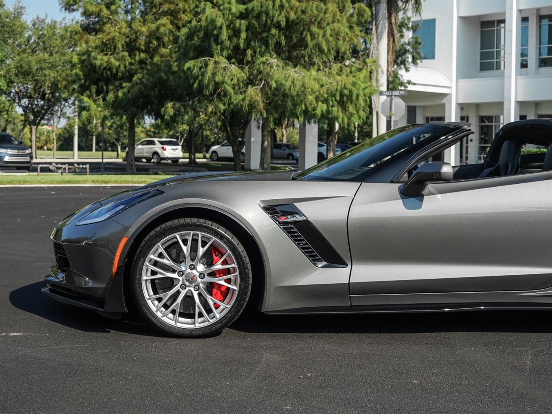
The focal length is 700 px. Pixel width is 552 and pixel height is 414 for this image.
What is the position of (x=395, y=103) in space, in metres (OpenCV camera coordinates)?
(3.15, -2.72, 18.50)

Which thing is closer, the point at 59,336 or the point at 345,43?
the point at 59,336

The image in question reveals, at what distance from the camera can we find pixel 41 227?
10555 millimetres

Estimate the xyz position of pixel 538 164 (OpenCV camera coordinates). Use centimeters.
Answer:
(202, -33, 540)

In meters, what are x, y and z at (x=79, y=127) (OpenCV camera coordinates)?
(-22.21, -8.98, 79.38)

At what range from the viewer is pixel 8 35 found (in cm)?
4112

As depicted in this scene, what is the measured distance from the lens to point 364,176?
15.0ft

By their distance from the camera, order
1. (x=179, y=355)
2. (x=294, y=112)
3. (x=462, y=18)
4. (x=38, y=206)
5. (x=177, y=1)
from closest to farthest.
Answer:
1. (x=179, y=355)
2. (x=38, y=206)
3. (x=294, y=112)
4. (x=177, y=1)
5. (x=462, y=18)

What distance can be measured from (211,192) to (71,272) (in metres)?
1.06

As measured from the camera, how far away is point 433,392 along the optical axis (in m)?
3.60

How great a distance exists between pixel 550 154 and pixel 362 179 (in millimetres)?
1283

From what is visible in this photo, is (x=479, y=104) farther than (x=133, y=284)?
Yes

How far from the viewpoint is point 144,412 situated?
129 inches

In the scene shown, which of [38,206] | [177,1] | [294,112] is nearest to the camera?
[38,206]

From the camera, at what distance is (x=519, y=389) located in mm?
3678

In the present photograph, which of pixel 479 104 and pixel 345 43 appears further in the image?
pixel 479 104

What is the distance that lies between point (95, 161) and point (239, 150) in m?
17.5

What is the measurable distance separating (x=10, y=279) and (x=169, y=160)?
4359 centimetres

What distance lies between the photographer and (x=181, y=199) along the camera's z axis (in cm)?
444

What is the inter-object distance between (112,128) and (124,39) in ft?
118

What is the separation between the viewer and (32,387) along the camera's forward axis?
3.62 m

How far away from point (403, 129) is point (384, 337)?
5.13 ft

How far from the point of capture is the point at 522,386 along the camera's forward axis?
3727 millimetres
